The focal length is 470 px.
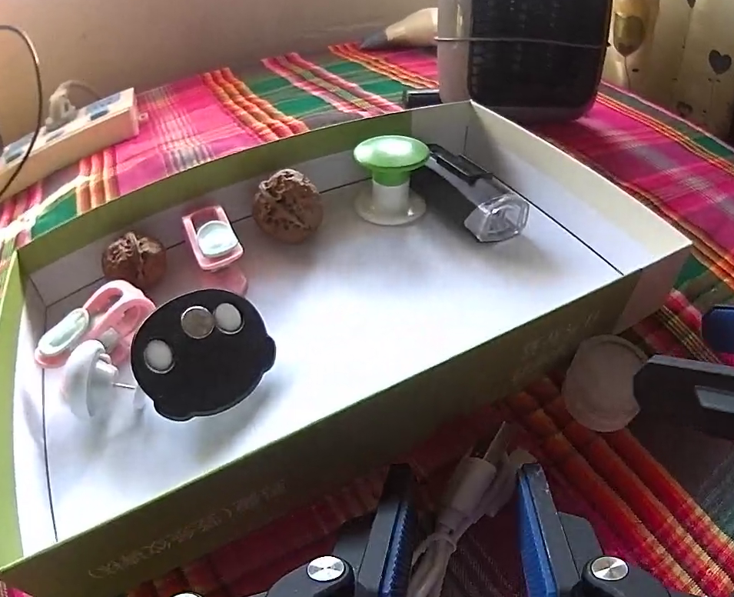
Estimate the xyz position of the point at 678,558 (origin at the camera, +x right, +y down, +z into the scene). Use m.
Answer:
(0.085, 0.072, 0.097)

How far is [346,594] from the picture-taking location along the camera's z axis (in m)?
0.070

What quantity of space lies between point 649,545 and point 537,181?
168 millimetres

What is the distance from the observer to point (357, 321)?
17.0 centimetres

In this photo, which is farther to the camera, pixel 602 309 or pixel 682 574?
pixel 602 309

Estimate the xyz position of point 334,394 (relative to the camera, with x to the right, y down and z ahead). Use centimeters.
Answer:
(-1.1, 3.0, 14.7)

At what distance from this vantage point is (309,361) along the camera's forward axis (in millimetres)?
158

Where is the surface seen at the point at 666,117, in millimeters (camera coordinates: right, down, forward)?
(263, -178, 351)

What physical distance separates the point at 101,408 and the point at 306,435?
0.287ft

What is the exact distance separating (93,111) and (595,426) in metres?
0.416

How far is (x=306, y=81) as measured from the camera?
395mm

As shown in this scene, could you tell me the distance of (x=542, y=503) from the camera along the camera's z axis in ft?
0.291

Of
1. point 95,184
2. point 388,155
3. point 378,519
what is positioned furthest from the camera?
point 95,184

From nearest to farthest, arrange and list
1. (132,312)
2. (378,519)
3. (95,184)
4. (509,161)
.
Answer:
(378,519) < (132,312) < (509,161) < (95,184)

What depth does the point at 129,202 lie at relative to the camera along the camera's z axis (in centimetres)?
18.7

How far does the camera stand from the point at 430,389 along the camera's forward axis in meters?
0.113

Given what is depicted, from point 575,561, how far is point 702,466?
84 mm

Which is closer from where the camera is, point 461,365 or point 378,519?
point 378,519

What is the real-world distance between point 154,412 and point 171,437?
12mm

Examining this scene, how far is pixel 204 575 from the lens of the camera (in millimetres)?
107

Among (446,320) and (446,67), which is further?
(446,67)

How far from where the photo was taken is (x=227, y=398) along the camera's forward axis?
0.449 ft

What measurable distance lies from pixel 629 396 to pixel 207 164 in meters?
0.188
